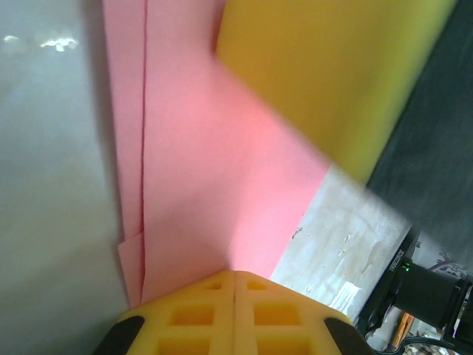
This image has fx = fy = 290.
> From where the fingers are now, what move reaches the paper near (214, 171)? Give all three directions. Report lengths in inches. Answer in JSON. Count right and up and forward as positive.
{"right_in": -0.2, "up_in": 1.7, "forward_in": -0.1}
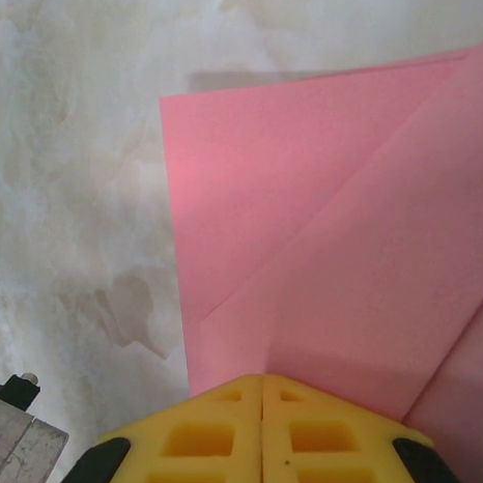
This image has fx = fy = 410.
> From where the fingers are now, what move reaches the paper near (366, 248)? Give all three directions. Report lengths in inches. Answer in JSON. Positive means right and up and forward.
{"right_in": 0.7, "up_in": 1.6, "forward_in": -0.1}
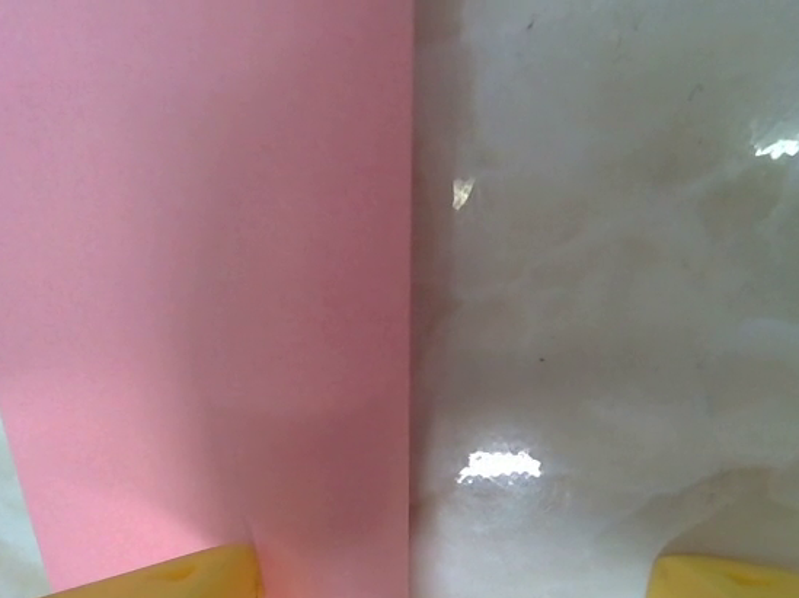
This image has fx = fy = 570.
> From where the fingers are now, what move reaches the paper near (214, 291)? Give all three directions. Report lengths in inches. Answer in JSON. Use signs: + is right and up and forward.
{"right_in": -1.4, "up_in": 1.7, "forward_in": 0.4}
